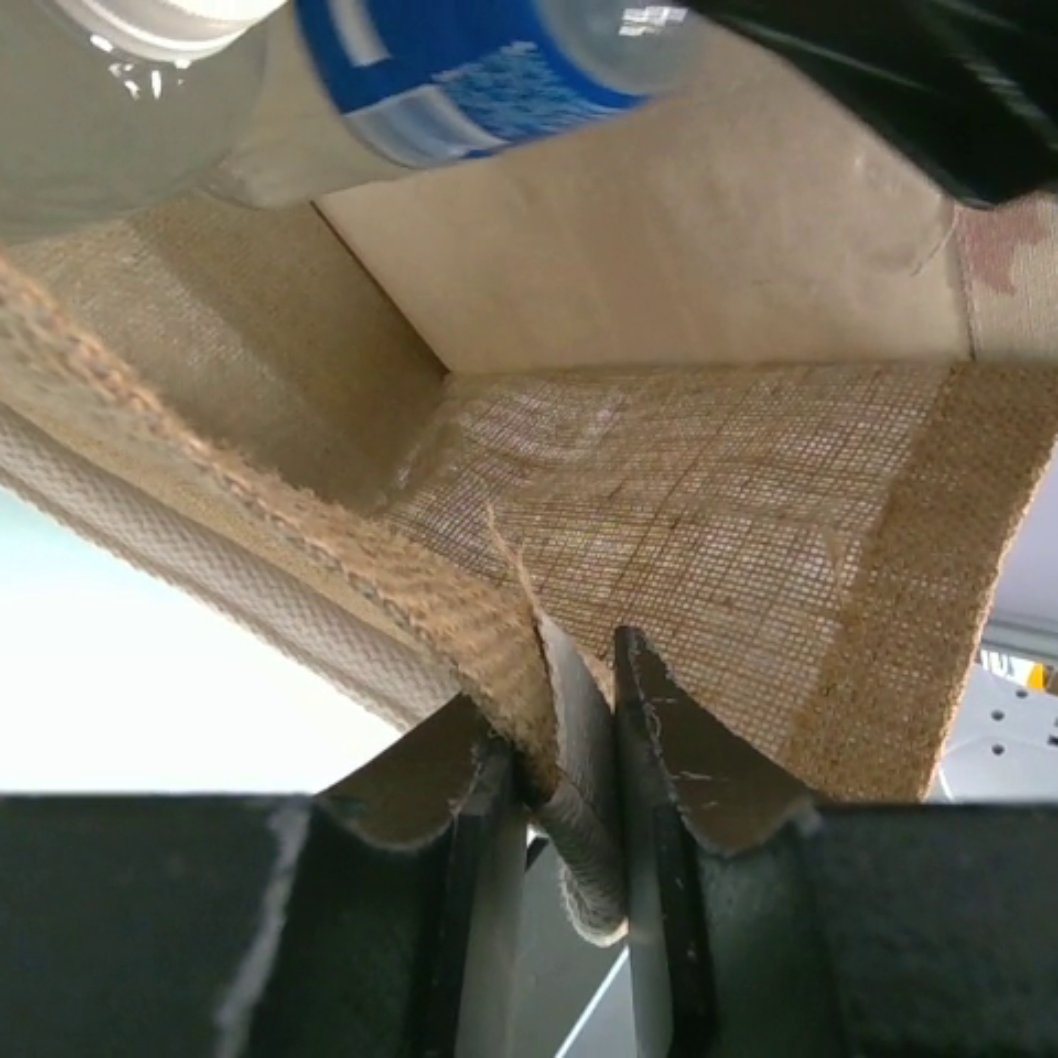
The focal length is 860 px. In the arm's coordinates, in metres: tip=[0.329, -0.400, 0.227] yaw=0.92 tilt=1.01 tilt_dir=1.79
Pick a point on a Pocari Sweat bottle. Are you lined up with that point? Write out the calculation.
Pocari Sweat bottle: pixel (386, 89)
Where the gripper would land if lowered vertically: (136, 515)
Error right in the image ≈ 0.005 m
Error up in the image ≈ 0.103 m
Image right, in the arm's axes = (cos(yaw), sin(yaw)) = (cos(0.92), sin(0.92)) = (0.606, 0.796)
Image up, in the arm's axes = (-sin(yaw), cos(yaw)) = (-0.796, 0.606)
Move = error right · image right + error up · image up = 0.005 · (0.606, 0.796) + 0.103 · (-0.796, 0.606) = (-0.079, 0.066) m
Target = tip + move = (0.329, -0.400) + (-0.079, 0.066) = (0.250, -0.334) m
Length of the move = √((-0.079)² + 0.066²) = 0.103 m
Lined up (within 0.02 m)? 0.103 ≥ 0.02, so no
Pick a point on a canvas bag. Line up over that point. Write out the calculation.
Canvas bag: pixel (679, 373)
Where the gripper would land if lowered vertically: (136, 515)
Error right in the image ≈ 0.132 m
Error up in the image ≈ 0.046 m
Image right, in the arm's axes = (cos(yaw), sin(yaw)) = (cos(0.92), sin(0.92)) = (0.606, 0.796)
Image up, in the arm's axes = (-sin(yaw), cos(yaw)) = (-0.796, 0.606)
Move = error right · image right + error up · image up = 0.132 · (0.606, 0.796) + 0.046 · (-0.796, 0.606) = (0.043, 0.133) m
Target = tip + move = (0.329, -0.400) + (0.043, 0.133) = (0.372, -0.267) m
Length of the move = √(0.043² + 0.133²) = 0.140 m
Lined up before the move (within 0.02 m)? 0.140 ≥ 0.02, so no
